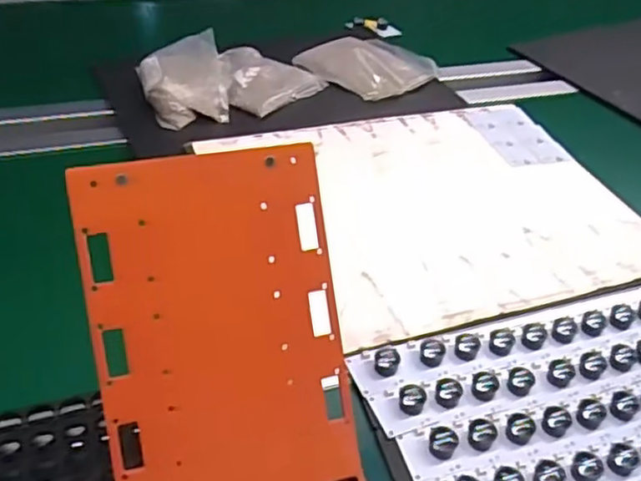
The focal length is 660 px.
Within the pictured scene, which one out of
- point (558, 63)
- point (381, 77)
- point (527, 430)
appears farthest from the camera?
point (558, 63)

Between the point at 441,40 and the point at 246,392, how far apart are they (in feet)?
4.138

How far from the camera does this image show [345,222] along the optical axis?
2.418 feet

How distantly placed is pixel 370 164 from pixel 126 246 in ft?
1.507

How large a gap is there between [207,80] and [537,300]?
0.516 meters

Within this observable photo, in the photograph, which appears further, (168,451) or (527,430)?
(527,430)

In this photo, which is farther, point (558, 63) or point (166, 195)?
point (558, 63)

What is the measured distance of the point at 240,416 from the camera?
1.444ft

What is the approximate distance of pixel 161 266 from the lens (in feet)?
1.387

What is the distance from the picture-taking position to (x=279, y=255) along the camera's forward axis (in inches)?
17.67

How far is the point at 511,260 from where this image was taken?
0.708 m

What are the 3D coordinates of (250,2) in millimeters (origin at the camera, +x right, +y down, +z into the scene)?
(-146, -497, 1388)

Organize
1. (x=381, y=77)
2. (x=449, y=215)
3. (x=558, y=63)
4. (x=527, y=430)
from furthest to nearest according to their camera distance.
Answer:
(x=558, y=63) → (x=381, y=77) → (x=449, y=215) → (x=527, y=430)

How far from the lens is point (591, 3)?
4.566ft

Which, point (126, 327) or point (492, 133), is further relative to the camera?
point (492, 133)

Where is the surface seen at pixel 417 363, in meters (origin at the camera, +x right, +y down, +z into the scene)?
(0.086, 0.109, 0.588)

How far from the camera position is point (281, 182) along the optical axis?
1.466 ft

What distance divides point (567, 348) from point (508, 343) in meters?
0.058

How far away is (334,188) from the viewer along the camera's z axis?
0.777 metres

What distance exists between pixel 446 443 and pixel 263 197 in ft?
0.808

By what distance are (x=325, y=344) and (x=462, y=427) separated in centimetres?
16.3

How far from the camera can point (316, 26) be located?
1.461m

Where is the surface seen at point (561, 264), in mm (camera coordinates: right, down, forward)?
(258, 25, 710)
